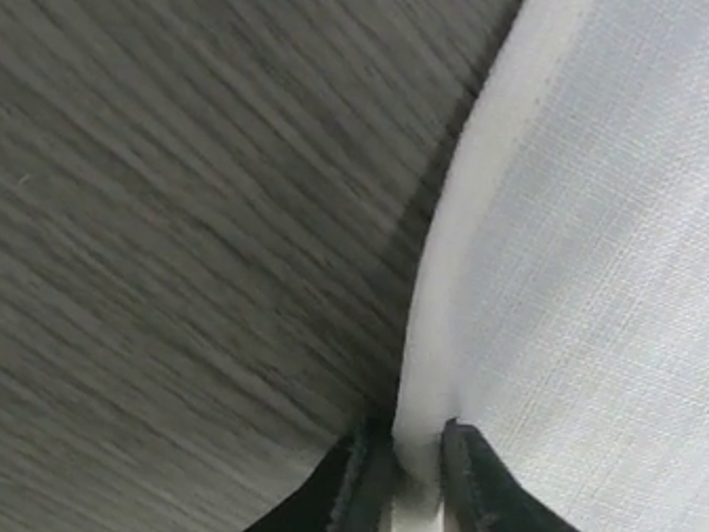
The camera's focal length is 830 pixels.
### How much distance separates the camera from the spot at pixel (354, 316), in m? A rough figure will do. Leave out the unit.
0.14

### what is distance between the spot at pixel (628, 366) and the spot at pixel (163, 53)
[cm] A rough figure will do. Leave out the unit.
10

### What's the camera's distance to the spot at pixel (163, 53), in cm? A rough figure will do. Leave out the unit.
12

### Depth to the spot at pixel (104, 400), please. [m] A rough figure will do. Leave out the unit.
0.14

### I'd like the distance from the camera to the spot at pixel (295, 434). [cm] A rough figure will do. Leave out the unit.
15

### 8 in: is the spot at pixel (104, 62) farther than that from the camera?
no

